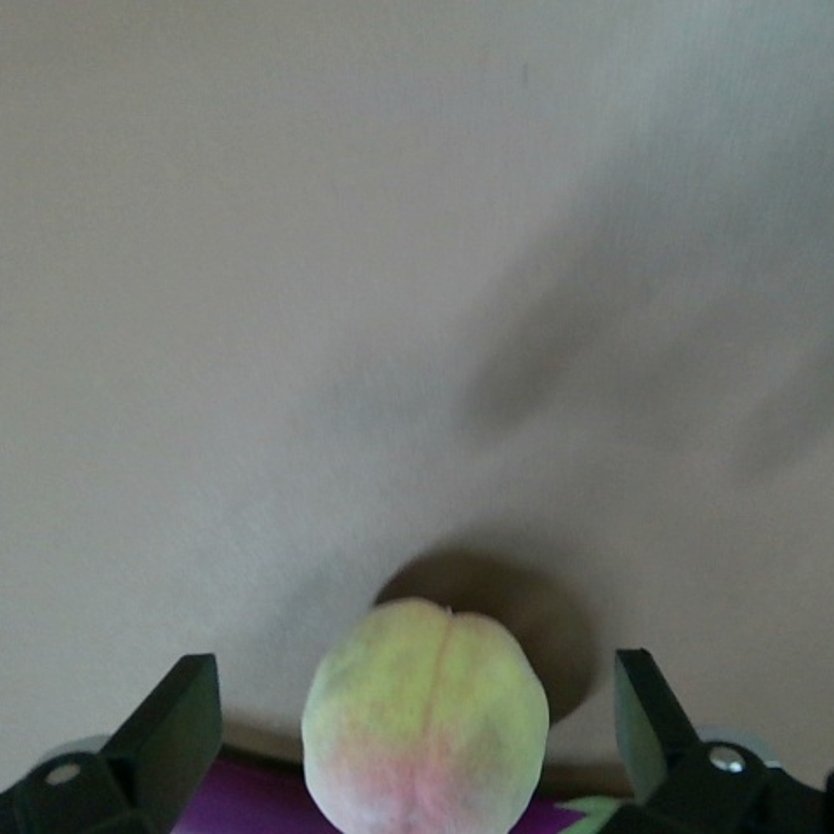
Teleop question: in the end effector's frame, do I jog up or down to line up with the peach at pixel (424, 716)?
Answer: down
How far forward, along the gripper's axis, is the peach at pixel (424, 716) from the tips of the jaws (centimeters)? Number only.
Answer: 2.9
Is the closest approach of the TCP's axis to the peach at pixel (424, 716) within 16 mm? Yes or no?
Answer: No
